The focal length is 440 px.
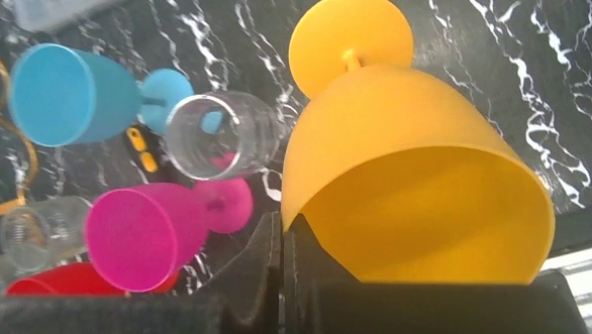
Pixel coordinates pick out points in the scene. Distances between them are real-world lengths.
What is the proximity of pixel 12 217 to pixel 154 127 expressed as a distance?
17.0 cm

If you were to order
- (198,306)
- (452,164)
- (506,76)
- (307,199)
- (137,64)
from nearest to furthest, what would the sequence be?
(198,306), (307,199), (452,164), (506,76), (137,64)

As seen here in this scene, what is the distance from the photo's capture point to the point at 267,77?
0.466m

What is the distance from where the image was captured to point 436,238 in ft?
0.543

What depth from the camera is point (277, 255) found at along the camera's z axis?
105mm

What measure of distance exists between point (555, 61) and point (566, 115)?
5.0 cm

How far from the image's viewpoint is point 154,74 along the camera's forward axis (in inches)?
19.75

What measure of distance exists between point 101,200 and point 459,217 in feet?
0.915

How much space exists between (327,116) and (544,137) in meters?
0.335

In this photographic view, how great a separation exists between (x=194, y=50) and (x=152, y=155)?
0.129 m

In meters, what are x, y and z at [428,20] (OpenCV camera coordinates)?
(0.126, -0.139, 0.415)

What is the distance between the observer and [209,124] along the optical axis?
325 mm

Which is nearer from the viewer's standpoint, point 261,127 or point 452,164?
point 452,164

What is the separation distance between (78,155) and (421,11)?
436 millimetres

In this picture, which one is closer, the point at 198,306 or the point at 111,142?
the point at 198,306

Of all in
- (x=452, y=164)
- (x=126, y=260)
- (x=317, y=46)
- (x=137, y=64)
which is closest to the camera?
(x=452, y=164)

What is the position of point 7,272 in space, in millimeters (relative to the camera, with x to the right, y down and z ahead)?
(-315, 116, 469)

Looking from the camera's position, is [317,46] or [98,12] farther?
[98,12]

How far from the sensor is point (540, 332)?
0.105 feet

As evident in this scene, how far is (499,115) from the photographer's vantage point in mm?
407

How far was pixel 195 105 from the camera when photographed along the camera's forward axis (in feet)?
0.985

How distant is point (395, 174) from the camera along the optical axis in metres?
0.175

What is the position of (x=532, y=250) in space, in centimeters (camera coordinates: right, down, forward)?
(7.2, 2.6, 13.4)
